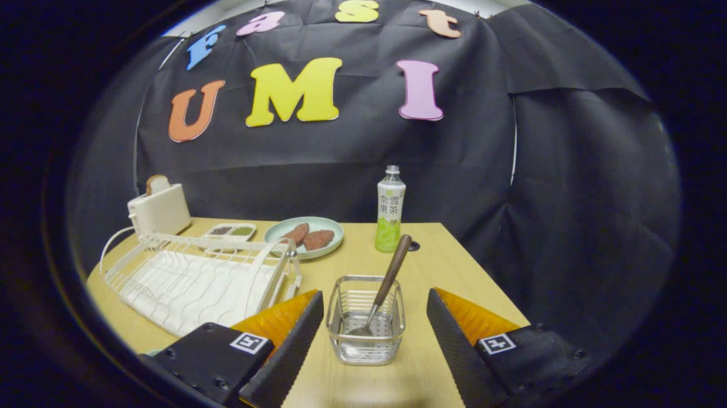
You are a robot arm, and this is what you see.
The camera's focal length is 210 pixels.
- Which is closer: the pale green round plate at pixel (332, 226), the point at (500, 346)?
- The point at (500, 346).
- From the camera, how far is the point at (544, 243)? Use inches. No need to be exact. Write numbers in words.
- Twenty inches.
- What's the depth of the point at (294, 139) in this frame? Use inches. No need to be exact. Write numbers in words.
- Twenty-five inches.
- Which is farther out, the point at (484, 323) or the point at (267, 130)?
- The point at (267, 130).
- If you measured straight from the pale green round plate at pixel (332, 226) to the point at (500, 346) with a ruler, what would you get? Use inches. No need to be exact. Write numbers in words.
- Twenty-one inches.
